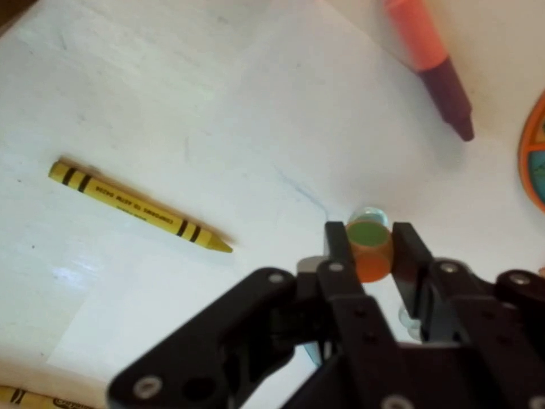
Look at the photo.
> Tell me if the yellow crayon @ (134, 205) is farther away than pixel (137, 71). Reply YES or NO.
YES
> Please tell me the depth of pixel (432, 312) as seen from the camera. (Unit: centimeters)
around 12.2cm
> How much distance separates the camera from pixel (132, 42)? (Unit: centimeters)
around 14.9cm
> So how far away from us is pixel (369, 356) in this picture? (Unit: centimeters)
around 8.1cm
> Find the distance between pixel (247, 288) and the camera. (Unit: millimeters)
around 115mm
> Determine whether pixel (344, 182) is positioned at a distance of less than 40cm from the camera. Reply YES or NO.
YES
